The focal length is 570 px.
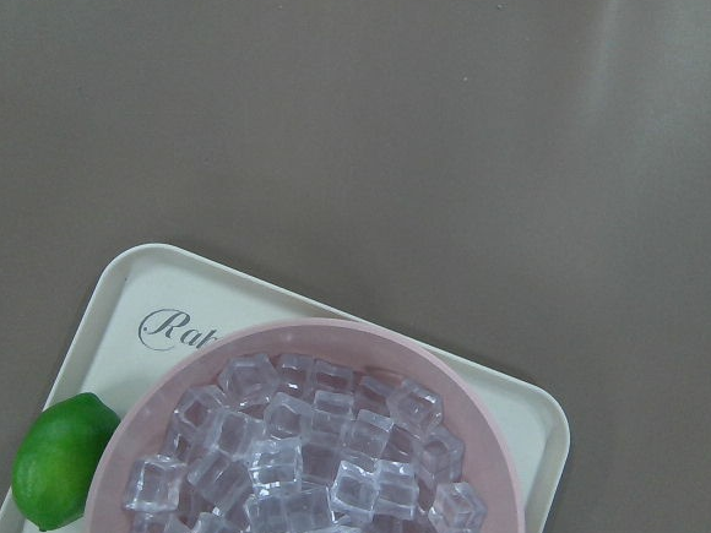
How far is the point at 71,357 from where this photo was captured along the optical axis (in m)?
0.330

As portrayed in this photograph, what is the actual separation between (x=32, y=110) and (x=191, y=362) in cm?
21.1

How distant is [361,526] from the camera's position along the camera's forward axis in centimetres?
28.7

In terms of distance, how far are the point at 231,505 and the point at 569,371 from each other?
0.228m

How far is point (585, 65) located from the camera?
393mm

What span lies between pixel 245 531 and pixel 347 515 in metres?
0.052

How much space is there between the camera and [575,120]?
389 mm

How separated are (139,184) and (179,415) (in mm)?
150

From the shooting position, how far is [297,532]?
0.280 m

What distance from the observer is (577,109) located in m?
0.390

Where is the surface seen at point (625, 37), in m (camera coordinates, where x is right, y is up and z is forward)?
(0.187, 0.159, 0.398)

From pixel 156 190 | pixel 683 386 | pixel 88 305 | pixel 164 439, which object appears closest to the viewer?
pixel 164 439

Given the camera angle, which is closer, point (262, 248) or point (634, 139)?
point (262, 248)

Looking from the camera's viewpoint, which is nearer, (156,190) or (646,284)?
(156,190)

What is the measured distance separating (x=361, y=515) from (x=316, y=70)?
26.9 cm

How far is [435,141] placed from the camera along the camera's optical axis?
37.8 cm

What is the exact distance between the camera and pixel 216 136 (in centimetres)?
36.2

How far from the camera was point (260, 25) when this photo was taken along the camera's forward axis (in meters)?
0.371

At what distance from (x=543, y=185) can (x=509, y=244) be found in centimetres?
4.7

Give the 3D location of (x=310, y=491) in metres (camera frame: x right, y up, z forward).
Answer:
(-0.023, -0.114, 0.286)

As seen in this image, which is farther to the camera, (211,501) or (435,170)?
(435,170)

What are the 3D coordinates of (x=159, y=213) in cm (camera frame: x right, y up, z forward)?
(-12.2, 3.3, 35.5)

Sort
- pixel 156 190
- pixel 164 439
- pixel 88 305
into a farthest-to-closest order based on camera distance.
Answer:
1. pixel 156 190
2. pixel 88 305
3. pixel 164 439
